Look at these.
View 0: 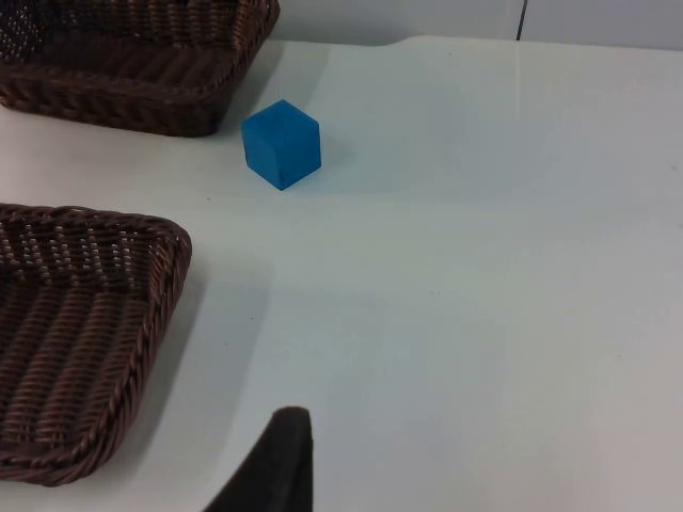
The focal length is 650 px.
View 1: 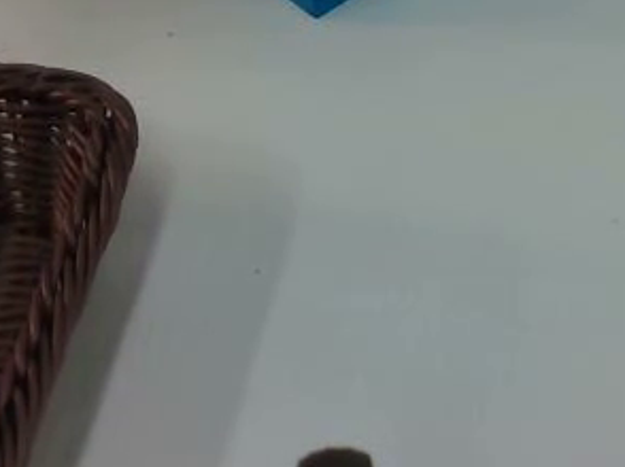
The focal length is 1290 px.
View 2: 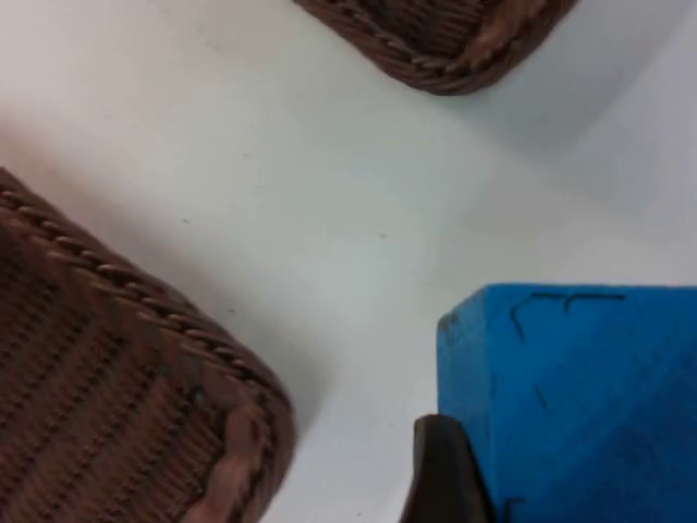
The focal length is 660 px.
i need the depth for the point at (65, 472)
About 319mm.
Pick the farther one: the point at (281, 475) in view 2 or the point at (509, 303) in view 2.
The point at (281, 475) in view 2.
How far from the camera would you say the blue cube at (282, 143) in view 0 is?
About 539mm.
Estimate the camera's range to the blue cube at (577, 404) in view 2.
About 95mm.
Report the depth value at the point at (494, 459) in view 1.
About 428mm.
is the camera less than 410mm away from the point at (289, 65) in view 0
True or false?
False.
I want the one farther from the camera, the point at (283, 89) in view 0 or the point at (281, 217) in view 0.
The point at (283, 89) in view 0.
